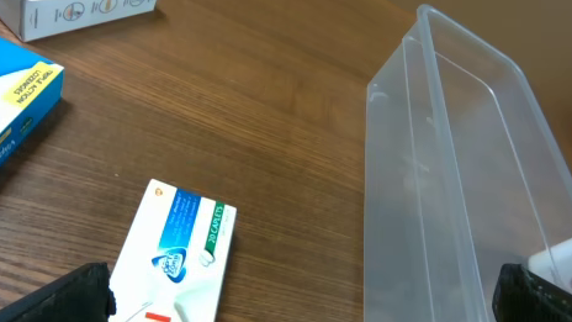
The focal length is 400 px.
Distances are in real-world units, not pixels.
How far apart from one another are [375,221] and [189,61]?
19.0cm

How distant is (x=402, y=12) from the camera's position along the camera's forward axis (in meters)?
0.585

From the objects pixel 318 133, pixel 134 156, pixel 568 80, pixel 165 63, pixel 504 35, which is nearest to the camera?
pixel 134 156

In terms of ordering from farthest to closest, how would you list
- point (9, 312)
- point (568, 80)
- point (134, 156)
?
1. point (568, 80)
2. point (134, 156)
3. point (9, 312)

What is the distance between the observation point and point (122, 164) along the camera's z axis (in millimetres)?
242

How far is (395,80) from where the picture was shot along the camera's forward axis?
350 millimetres

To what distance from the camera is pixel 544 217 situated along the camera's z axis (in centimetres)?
29.8

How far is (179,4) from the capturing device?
0.351m

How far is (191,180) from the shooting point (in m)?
0.259

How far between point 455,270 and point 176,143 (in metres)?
0.184

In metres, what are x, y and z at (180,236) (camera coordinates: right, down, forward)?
(-0.054, 0.038, 0.209)

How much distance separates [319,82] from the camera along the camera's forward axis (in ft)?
1.263

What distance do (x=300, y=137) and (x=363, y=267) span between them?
11.2 cm

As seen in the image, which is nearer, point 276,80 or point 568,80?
point 276,80

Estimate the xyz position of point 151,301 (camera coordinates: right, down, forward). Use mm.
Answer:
(-61, 63, 187)

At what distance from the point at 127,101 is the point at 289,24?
0.212m

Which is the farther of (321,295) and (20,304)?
(321,295)

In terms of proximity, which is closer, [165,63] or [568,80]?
[165,63]

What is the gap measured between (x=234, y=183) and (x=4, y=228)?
0.126 m

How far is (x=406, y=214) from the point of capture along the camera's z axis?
25.5 cm

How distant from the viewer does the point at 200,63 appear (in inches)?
12.67

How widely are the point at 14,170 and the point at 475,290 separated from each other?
234 millimetres

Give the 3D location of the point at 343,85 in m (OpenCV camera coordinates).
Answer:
(0.058, -0.076, 0.401)
